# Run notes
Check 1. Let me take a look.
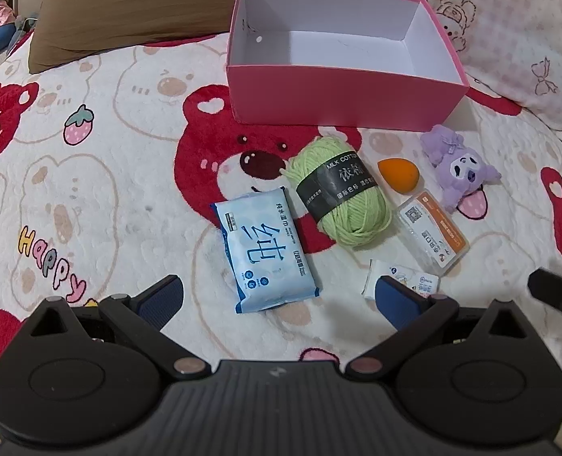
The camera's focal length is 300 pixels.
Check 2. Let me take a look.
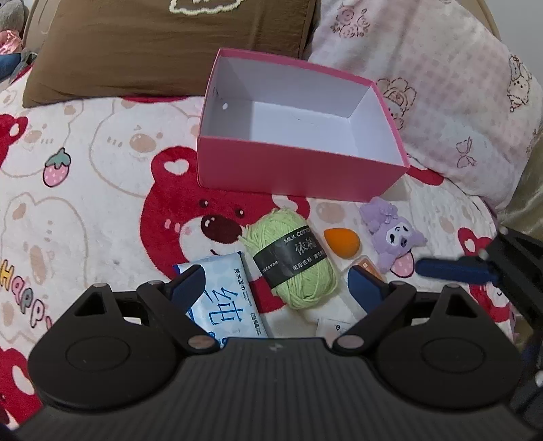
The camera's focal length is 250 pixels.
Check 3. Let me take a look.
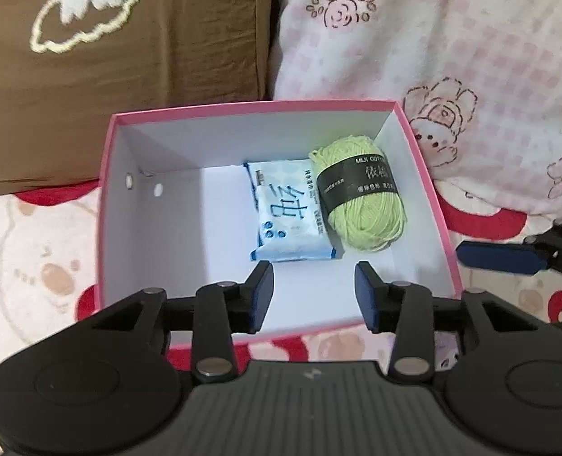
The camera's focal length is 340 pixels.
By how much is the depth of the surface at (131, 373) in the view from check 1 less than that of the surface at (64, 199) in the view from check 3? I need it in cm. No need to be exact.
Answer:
29 cm
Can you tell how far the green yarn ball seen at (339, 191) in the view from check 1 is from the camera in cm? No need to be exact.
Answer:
28 cm
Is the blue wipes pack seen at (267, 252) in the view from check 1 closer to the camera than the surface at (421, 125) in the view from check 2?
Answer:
yes
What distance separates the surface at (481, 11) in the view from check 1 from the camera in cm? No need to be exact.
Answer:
31 cm
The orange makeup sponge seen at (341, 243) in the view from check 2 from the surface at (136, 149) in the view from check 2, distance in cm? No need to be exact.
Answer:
34 cm
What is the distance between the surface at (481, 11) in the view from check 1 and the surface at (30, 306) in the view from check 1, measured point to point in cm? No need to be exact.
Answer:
79 cm
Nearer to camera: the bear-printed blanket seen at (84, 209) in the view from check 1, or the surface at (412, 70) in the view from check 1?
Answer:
the bear-printed blanket seen at (84, 209) in the view from check 1
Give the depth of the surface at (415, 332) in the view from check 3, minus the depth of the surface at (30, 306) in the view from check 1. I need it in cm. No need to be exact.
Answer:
-20 cm
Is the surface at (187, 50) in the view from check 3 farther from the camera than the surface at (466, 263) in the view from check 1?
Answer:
no
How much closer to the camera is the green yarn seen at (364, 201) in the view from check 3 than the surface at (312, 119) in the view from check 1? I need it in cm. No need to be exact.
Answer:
5 cm
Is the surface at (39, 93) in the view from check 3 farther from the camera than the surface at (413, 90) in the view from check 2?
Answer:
no
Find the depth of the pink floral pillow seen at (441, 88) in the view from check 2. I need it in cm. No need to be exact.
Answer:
39 cm
